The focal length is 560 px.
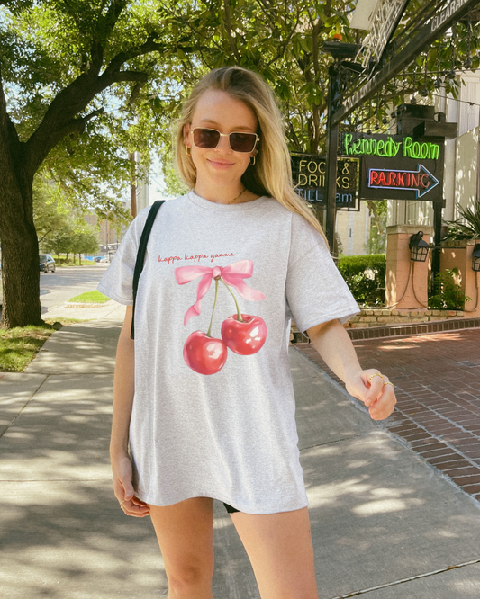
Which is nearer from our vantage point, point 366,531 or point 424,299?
point 366,531

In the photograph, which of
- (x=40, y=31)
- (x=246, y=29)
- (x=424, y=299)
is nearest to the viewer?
(x=246, y=29)

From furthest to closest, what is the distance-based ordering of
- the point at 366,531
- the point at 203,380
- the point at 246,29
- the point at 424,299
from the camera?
1. the point at 424,299
2. the point at 246,29
3. the point at 366,531
4. the point at 203,380

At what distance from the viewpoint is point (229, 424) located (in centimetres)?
144

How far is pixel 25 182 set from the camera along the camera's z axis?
9.70m

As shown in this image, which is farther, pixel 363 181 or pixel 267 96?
pixel 363 181

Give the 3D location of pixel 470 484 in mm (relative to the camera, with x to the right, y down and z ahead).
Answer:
(1399, 1123, 3373)

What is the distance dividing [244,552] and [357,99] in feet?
19.7

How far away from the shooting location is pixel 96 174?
13.6 meters

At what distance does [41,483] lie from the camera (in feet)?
12.4

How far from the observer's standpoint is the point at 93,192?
48.4 ft

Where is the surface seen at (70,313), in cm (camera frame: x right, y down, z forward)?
(-416, 34, 1365)

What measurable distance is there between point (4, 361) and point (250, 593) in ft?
17.7

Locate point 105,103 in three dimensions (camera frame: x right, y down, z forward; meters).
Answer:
(-3.01, -4.39, 12.46)

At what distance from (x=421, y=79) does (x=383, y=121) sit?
4.15 ft

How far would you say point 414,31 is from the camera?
5688 mm

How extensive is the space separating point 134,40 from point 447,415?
341 inches

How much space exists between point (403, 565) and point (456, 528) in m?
0.44

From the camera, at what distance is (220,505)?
11.9ft

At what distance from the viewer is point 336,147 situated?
8.98 meters

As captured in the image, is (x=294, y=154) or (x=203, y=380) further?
(x=294, y=154)

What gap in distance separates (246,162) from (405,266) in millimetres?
8840

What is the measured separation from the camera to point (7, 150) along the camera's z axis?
9.39m
